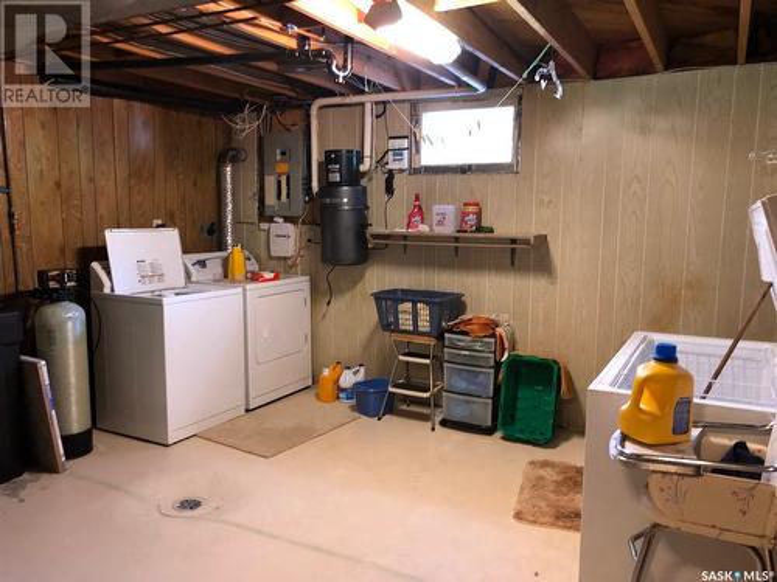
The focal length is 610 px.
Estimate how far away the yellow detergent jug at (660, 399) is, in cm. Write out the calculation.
Edge pixels: (660, 341), (659, 446)
True size ≈ 28.2 cm
Apparent size = √((660 − 659)² + (446 − 341)²) = 105 px
Depth = focal length × true size / apparent size = 610 × 28.2 / 105 = 163.8 cm
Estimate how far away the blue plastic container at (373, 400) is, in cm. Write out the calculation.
Edge pixels: (353, 397), (393, 397)
True size ≈ 28.1 cm
Apparent size = 393 − 353 = 40 px
Depth = focal length × true size / apparent size = 610 × 28.1 / 40 = 428.5 cm
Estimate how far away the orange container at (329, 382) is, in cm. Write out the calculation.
Edge pixels: (333, 362), (326, 402)
True size ≈ 31.1 cm
Apparent size = √((333 − 326)² + (402 − 362)²) = 41 px
Depth = focal length × true size / apparent size = 610 × 31.1 / 41 = 462.7 cm
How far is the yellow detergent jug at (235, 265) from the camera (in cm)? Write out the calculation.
Edge pixels: (237, 244), (237, 282)
True size ≈ 29.1 cm
Apparent size = 282 − 244 = 38 px
Depth = focal length × true size / apparent size = 610 × 29.1 / 38 = 467.1 cm
